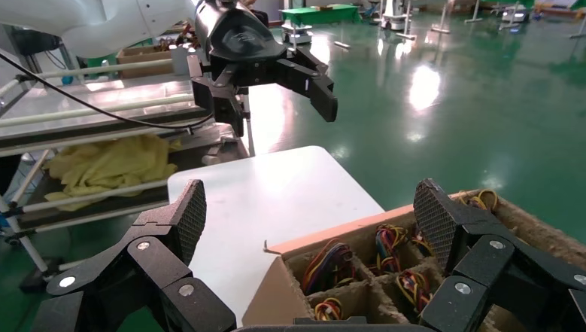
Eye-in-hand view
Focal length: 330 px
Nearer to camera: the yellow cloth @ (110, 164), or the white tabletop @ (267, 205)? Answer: the white tabletop
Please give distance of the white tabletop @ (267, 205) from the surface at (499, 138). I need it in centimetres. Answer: ~275.7 cm
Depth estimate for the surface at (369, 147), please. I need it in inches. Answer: ~111.5 in
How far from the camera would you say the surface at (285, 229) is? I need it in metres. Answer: ~0.885 m
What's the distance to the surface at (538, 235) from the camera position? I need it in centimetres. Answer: ~49.7 cm
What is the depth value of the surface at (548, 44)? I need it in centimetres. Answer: ~563.0 cm
